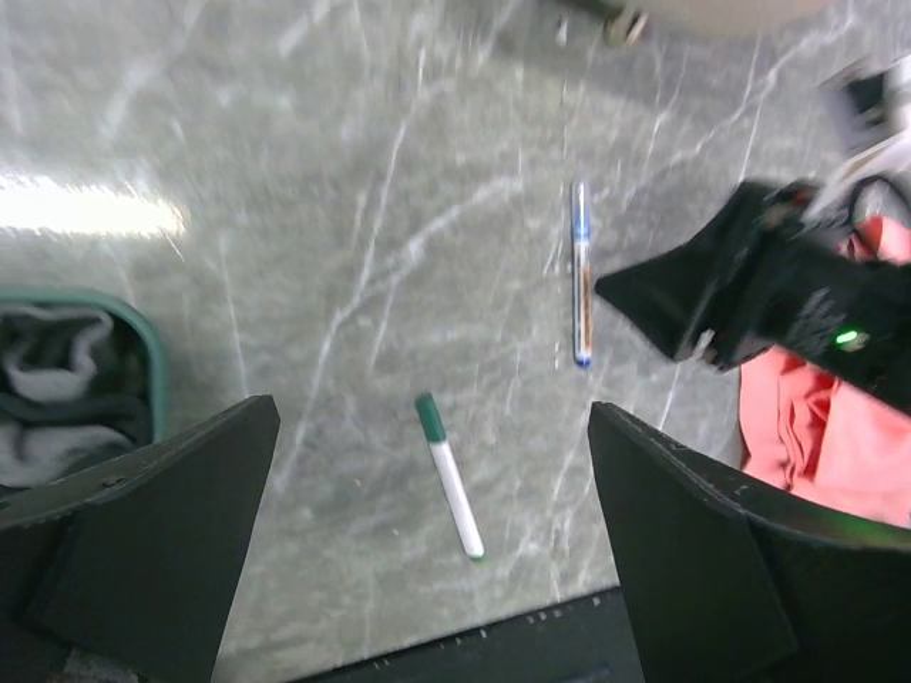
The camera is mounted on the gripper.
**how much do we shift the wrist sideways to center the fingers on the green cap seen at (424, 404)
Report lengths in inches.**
Left by 0.5 inches

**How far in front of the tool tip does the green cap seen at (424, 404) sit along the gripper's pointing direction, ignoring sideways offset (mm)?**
116 millimetres

